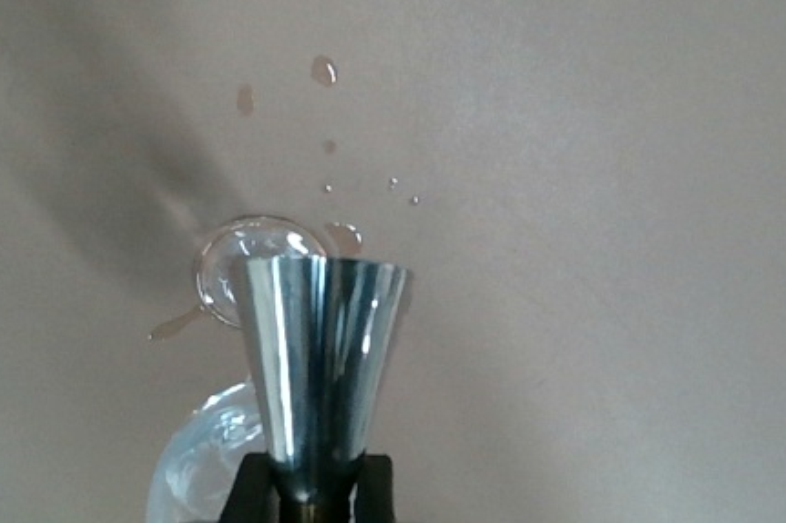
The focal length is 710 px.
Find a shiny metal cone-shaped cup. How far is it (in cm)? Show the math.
Position in the image: (320, 314)
Edge pixels: (320, 257), (320, 502)
Size in the image = 502 − 257 = 245 px
Real size ≈ 4.9 cm
Distance from the camera = focal length × real size / size in the image = 710 × 4.9 / 245 = 14.2 cm
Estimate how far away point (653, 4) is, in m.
0.306
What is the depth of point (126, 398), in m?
0.396
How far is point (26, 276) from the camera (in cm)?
34.7
